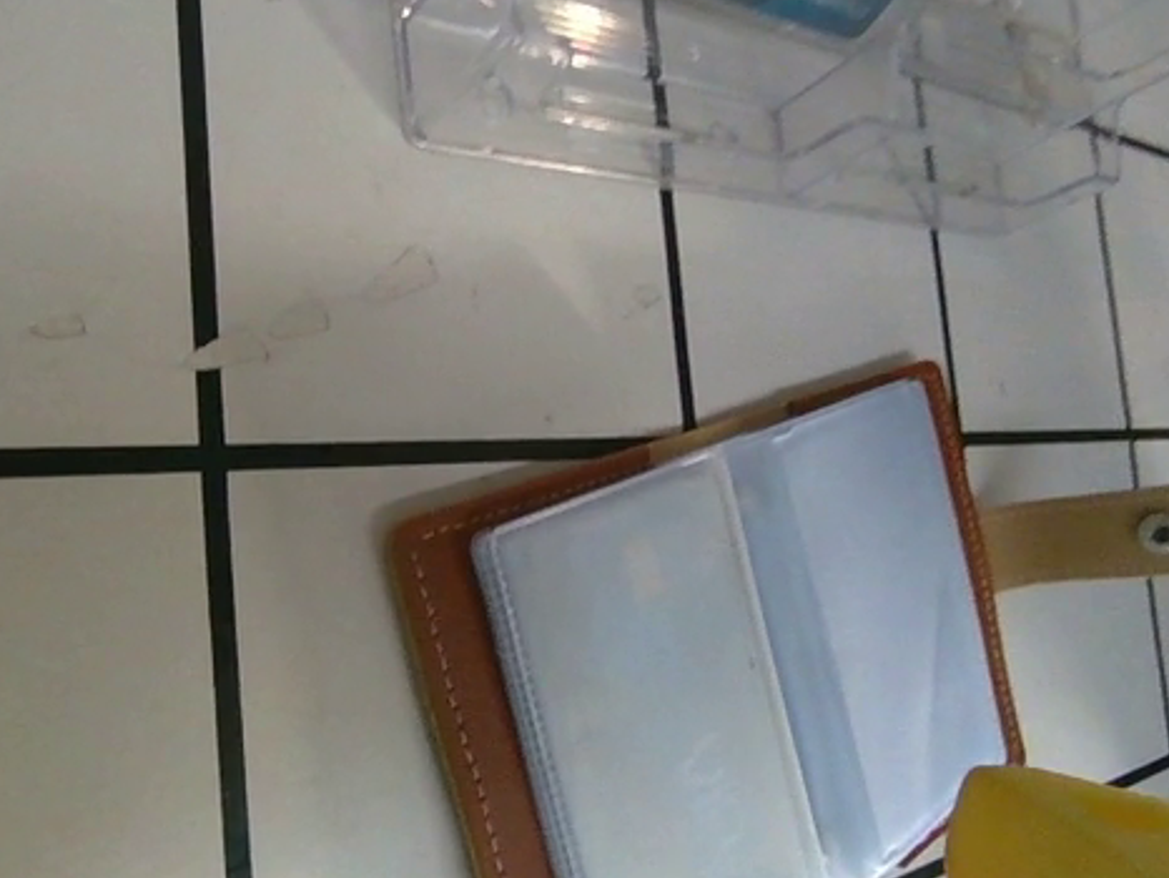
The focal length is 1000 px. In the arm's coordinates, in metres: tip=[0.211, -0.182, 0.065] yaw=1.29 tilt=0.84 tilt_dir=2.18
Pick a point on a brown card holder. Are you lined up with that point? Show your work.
Brown card holder: pixel (1079, 535)
Spot straight below the gripper: (223, 747)
Offset right in the picture: about 0.205 m
Offset up in the picture: about 0.036 m
Picture right, in the arm's axes = (cos(yaw), sin(yaw)) = (cos(1.29), sin(1.29)) = (0.277, 0.961)
Picture up, in the arm's axes = (-sin(yaw), cos(yaw)) = (-0.961, 0.277)
Move = offset right * picture right + offset up * picture up = 0.205 * (0.277, 0.961) + 0.036 * (-0.961, 0.277) = (0.022, 0.207) m
Target = tip + move = (0.211, -0.182) + (0.022, 0.207) = (0.233, 0.025) m
Length of the move = sqrt(0.022^2 + 0.207^2) = 0.208 m
Lined up (within 0.02 m)? 0.208 >= 0.02, so no
